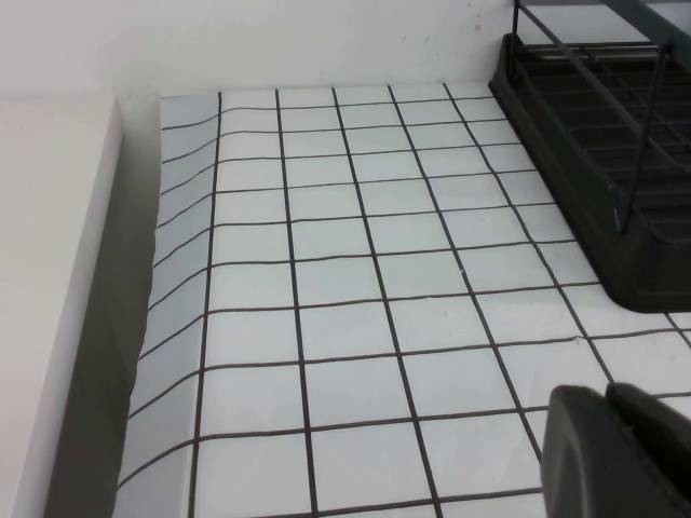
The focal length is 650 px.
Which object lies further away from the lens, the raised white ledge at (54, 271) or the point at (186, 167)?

point at (186, 167)

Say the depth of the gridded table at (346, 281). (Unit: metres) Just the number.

0.403

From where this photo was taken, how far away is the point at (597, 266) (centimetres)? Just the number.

40.2

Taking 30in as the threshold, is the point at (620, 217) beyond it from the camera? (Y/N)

N

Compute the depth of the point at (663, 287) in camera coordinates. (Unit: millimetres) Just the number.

372

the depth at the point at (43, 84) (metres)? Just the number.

0.599

